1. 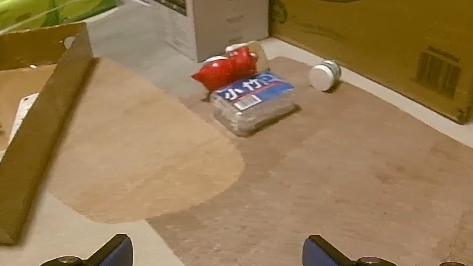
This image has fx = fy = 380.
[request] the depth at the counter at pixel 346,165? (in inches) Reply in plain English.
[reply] Looking through the camera, the counter at pixel 346,165 is about 13.8in away.
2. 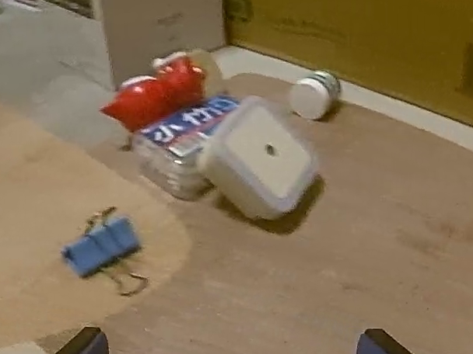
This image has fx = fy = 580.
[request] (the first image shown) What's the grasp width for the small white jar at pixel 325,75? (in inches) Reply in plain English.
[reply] The physical width of the small white jar at pixel 325,75 comes out to 1.6in.
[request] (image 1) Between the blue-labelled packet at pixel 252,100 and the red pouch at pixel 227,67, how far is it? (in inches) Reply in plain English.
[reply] In the real scene, the red pouch at pixel 227,67 and the blue-labelled packet at pixel 252,100 are separated by 2.1in, point to point.
